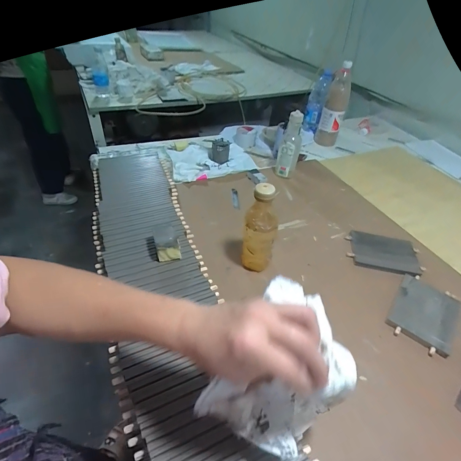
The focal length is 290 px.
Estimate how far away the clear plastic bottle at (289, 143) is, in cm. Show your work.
Opposite edges: (299, 110), (282, 177)
Real span ≈ 21.8 cm
Span in pixels = √((299 - 282)² + (177 - 110)²) = 69 px
Distance from the camera = focal length · real span / span in pixels = 290 · 21.8 / 69 = 91.6 cm
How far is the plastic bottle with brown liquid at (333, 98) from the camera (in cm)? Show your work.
Opposite edges: (350, 61), (323, 146)
Real span ≈ 34.5 cm
Span in pixels = √((350 - 323)² + (146 - 61)²) = 89 px
Distance from the camera = focal length · real span / span in pixels = 290 · 34.5 / 89 = 112.4 cm
